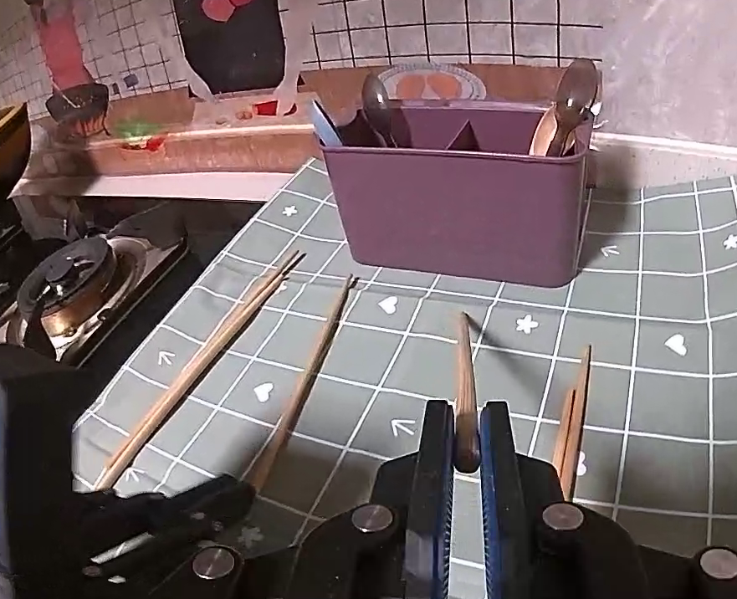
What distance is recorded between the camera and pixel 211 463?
29.3cm

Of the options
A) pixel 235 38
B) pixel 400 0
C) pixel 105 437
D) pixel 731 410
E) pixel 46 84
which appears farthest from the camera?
pixel 46 84

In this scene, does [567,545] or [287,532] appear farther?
[287,532]

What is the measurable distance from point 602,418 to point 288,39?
46.7 cm

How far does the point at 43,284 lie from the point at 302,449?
13.69 inches

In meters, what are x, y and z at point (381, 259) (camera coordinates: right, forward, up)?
(0.010, 0.406, 0.031)

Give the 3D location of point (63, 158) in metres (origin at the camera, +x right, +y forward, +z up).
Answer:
(-0.579, 0.809, 0.247)

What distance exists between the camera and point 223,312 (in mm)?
403

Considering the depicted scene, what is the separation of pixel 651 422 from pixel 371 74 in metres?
0.400

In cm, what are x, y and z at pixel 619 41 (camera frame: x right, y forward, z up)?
(20.1, 35.2, 21.7)

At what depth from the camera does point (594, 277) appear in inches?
13.80

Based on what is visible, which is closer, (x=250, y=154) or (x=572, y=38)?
(x=572, y=38)

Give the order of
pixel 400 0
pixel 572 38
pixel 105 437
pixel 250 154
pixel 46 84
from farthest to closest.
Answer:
pixel 46 84
pixel 250 154
pixel 400 0
pixel 572 38
pixel 105 437

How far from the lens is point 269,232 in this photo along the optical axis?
1.555ft

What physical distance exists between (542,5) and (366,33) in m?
0.172

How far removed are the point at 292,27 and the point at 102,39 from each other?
1.144 ft

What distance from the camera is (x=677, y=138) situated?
0.380 metres

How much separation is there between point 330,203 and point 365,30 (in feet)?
0.572

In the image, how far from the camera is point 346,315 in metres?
0.373

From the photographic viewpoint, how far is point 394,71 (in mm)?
467

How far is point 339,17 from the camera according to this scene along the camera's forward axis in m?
0.453

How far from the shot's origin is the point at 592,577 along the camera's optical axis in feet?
0.191

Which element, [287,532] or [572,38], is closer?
[287,532]
